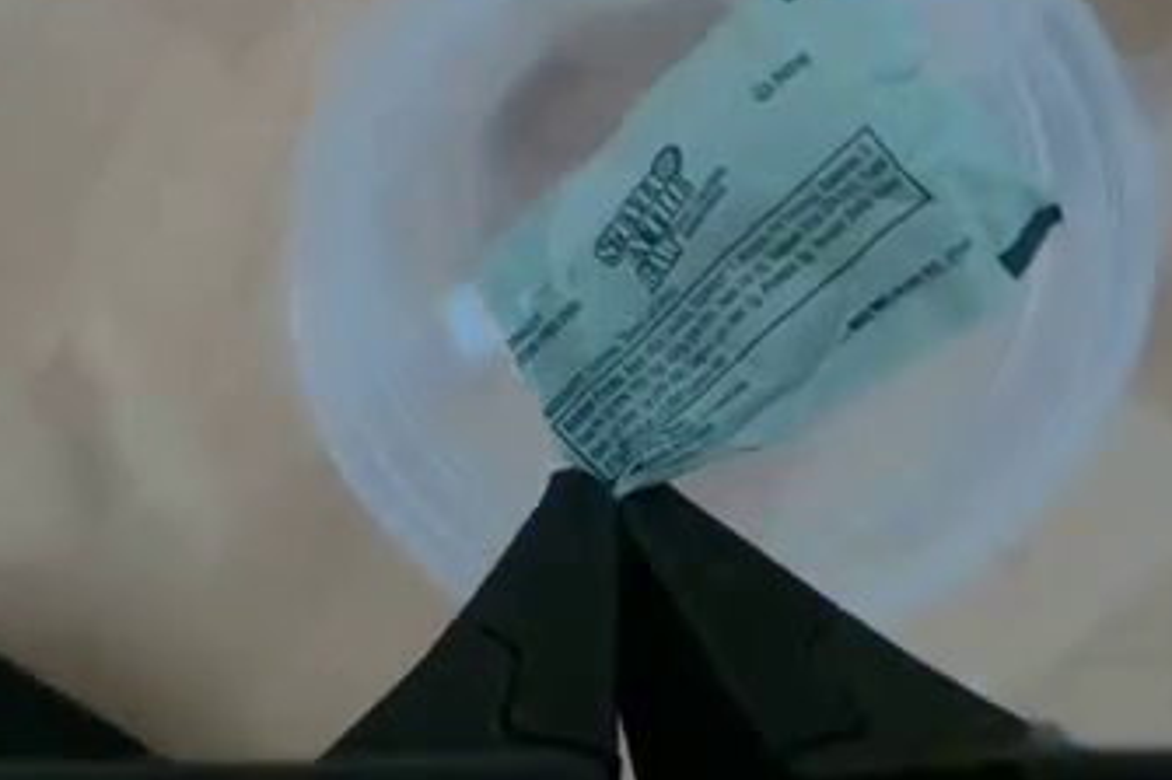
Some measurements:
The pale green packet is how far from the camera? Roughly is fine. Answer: 105 millimetres.
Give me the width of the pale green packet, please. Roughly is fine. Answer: 35 millimetres.
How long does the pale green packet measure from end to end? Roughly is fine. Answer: 49 millimetres.
